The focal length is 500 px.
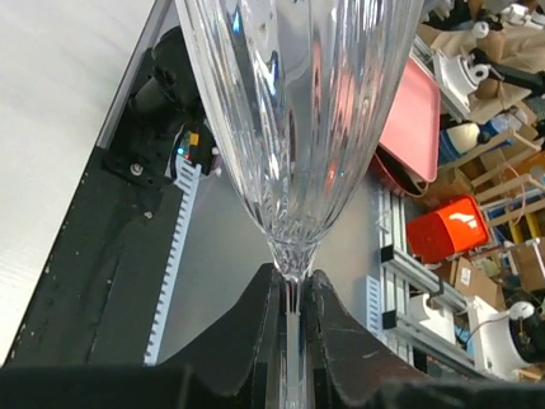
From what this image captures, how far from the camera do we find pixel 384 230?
0.89 meters

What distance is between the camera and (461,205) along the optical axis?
9.070 ft

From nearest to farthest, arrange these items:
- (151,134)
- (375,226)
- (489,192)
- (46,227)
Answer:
1. (46,227)
2. (151,134)
3. (375,226)
4. (489,192)

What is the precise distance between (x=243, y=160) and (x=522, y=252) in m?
2.99

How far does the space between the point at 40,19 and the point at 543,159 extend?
3.42 meters

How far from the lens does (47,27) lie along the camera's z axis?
1.800ft

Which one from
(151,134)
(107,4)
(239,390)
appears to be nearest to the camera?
(239,390)

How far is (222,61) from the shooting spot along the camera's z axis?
0.347ft

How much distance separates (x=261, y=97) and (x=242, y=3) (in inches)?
0.74

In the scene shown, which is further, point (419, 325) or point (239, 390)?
point (419, 325)

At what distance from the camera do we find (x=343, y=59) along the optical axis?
10.2cm

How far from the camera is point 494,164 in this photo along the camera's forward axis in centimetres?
329.2

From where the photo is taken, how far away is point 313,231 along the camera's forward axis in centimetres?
11.9

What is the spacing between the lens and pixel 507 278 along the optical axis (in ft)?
9.40

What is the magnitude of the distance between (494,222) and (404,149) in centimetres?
263.8

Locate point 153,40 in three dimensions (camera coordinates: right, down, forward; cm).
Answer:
(-15.6, -21.5, 65.8)

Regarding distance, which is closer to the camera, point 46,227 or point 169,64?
point 46,227

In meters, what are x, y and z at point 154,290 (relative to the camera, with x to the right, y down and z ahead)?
(-0.121, 0.088, 0.511)

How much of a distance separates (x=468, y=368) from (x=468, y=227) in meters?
2.00

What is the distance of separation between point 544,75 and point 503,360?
81.7cm

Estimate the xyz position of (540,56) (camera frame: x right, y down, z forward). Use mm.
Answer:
(720, -398, 1310)

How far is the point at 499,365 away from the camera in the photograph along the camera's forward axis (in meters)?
0.91

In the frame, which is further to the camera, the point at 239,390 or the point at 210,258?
the point at 210,258
